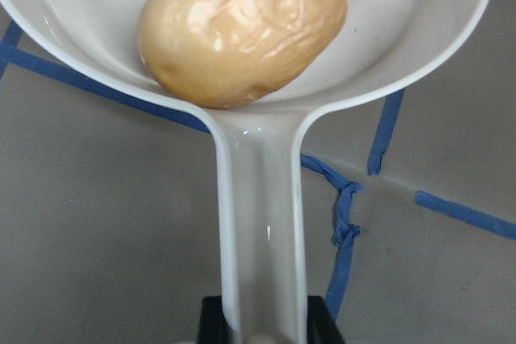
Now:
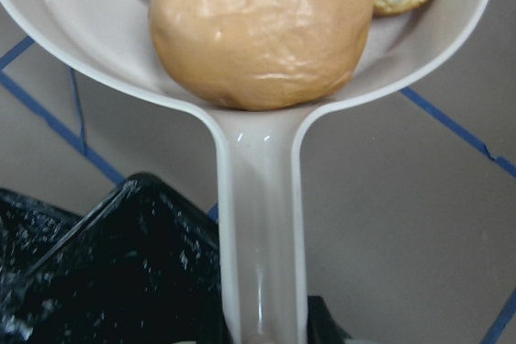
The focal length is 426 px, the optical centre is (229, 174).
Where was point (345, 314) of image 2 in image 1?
out of view
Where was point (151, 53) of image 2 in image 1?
out of view
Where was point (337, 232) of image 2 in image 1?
out of view
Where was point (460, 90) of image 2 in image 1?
out of view
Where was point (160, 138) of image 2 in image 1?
out of view
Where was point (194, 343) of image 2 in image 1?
on the gripper
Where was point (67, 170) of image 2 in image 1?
out of view
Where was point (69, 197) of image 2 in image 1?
out of view
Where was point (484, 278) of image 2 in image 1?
out of view
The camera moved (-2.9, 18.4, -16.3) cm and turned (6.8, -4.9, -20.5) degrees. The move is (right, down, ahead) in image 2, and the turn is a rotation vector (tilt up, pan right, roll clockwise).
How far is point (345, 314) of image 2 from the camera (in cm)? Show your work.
Same point in image 1: out of view, so can't triangulate
Estimated depth ≈ 34.2 cm
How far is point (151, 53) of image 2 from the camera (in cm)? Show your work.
Same point in image 1: out of view, so can't triangulate
Estimated depth ≈ 20.2 cm
